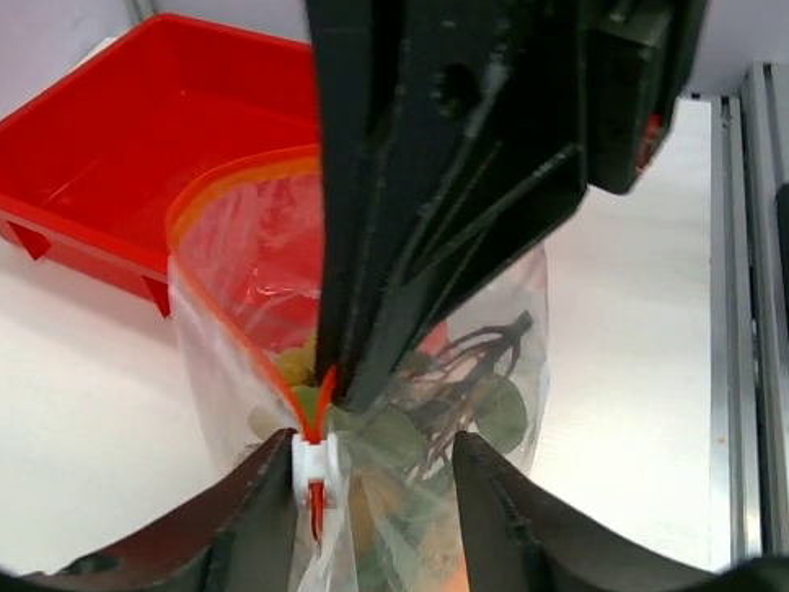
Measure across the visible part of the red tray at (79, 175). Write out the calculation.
Actual size ~ 28.6 cm
Opposite edges: (35, 259), (236, 29)
Size in pixels = sqrt((236 - 35)**2 + (259 - 29)**2) = 305 px
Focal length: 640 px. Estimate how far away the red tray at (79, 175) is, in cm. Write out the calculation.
Depth = focal length * actual size / size in pixels = 640 * 28.6 / 305 = 60.0 cm
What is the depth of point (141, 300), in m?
0.508
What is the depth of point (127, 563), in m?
0.075
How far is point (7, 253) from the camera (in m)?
0.548
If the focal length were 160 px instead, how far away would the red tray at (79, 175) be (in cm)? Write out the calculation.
Depth = focal length * actual size / size in pixels = 160 * 28.6 / 305 = 15.0 cm
